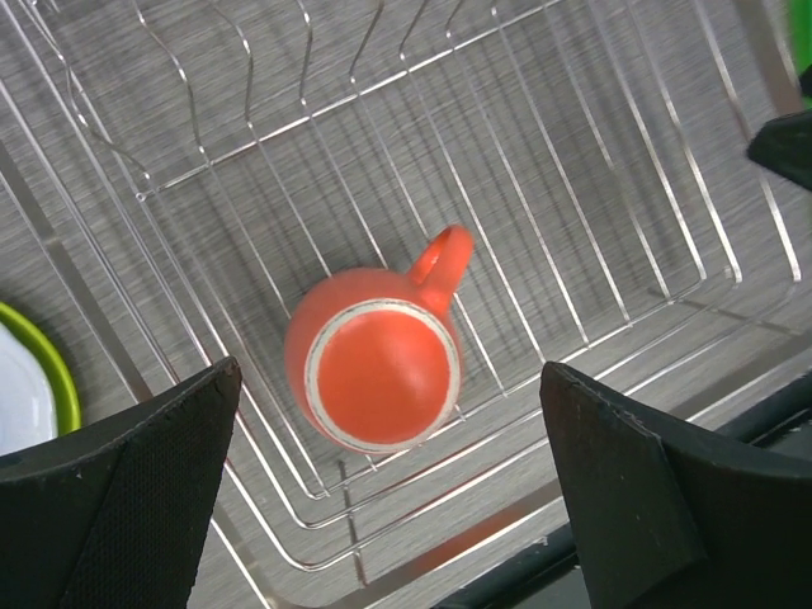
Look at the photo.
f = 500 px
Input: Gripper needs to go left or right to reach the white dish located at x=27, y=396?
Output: Left.
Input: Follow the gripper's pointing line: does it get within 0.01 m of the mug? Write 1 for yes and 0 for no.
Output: 0
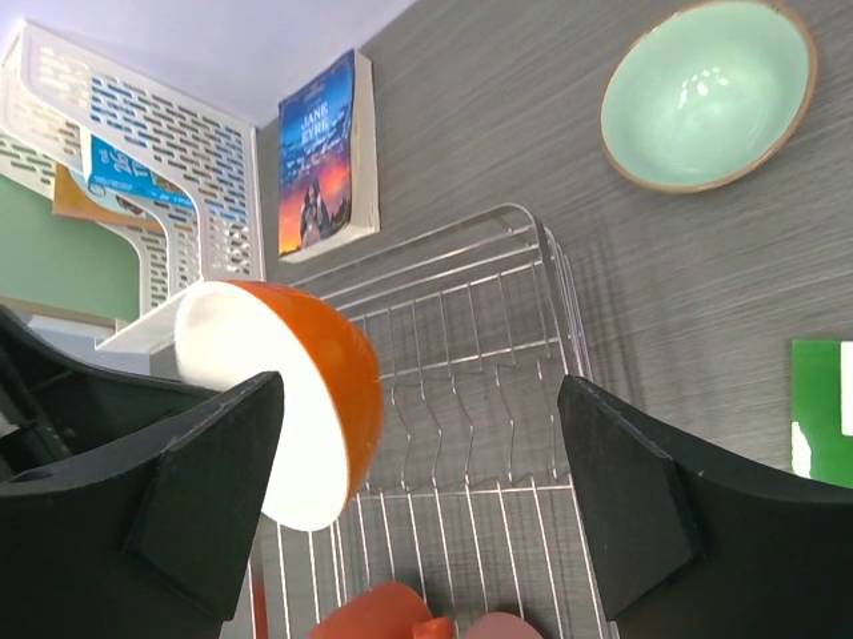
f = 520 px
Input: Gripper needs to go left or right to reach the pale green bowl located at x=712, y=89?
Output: Right.
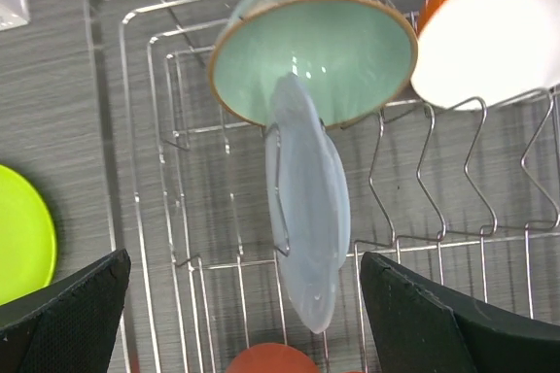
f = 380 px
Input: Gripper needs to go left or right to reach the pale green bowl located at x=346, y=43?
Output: Right.
